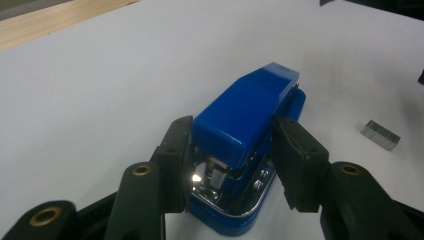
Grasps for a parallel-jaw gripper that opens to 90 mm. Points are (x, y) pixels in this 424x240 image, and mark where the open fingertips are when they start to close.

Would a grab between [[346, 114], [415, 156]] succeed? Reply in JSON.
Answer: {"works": true}

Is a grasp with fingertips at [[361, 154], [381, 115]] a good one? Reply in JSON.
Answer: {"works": true}

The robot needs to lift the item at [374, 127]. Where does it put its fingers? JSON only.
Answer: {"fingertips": [[344, 112], [419, 161]]}

